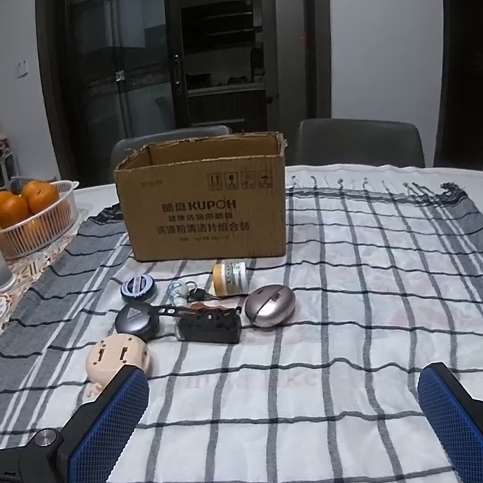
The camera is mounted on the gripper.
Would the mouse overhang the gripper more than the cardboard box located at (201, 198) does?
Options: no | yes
no
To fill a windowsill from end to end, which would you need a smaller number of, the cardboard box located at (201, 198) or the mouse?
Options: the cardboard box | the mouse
the cardboard box
